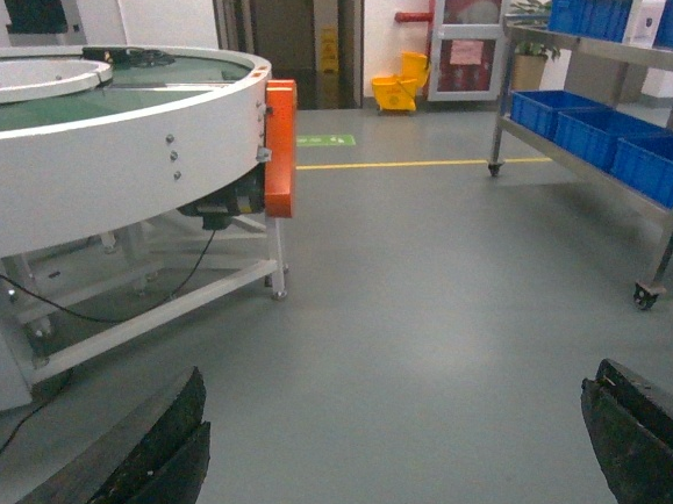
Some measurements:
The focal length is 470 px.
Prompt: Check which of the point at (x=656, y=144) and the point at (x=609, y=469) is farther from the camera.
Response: point at (x=656, y=144)

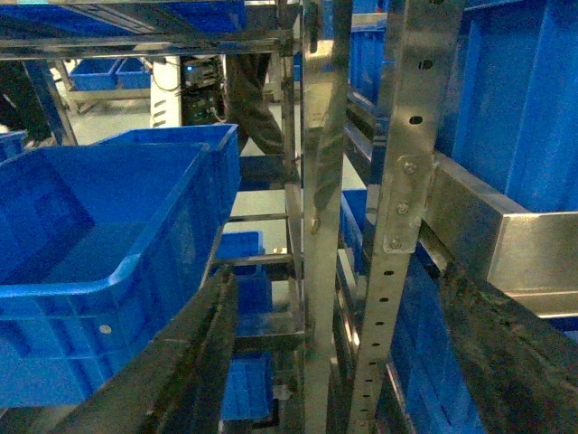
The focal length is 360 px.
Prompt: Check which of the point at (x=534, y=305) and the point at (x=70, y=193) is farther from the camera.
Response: point at (x=70, y=193)

